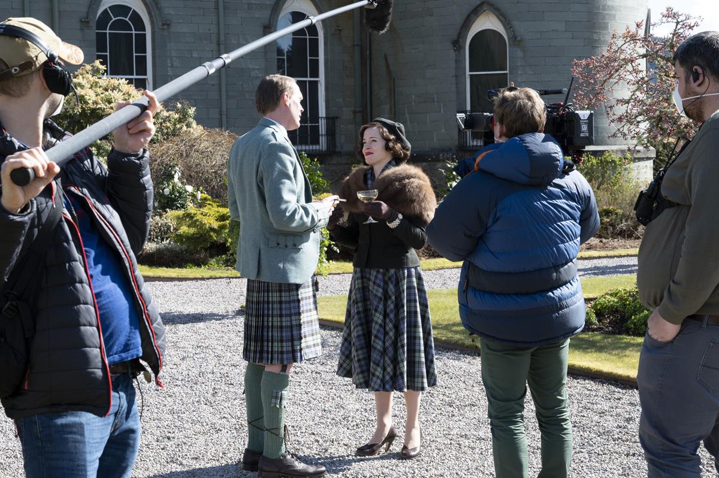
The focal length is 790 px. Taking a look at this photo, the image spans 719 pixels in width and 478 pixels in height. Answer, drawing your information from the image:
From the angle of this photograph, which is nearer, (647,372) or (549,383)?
(647,372)

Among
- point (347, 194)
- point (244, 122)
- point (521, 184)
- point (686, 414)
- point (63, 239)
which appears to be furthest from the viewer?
point (244, 122)

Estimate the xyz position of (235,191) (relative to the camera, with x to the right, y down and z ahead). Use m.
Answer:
(-0.68, -0.26, 4.33)

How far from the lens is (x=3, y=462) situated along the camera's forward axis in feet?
14.3

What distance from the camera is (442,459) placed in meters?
4.38

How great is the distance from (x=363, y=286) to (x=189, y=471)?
55.5 inches

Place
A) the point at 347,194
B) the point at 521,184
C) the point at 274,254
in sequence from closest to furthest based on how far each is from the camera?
the point at 521,184 → the point at 274,254 → the point at 347,194

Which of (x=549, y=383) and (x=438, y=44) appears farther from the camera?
(x=438, y=44)

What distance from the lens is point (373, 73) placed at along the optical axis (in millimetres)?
19156

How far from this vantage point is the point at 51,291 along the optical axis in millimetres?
2223

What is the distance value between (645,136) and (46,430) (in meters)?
9.26

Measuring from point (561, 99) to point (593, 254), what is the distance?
14.0 ft

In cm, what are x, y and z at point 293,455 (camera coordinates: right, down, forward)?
(-35, 115, 420)

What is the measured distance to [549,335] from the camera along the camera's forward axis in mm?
3375

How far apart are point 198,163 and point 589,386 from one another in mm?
10331

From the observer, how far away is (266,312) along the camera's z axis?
13.6 ft

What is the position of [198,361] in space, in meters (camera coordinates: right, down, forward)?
(-1.37, 1.05, 6.73)

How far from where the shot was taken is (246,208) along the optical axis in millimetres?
4148

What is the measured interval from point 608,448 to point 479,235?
181 centimetres

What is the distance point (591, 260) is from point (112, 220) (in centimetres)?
1193

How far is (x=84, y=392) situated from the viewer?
2.24 m

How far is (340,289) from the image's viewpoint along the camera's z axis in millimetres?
10688
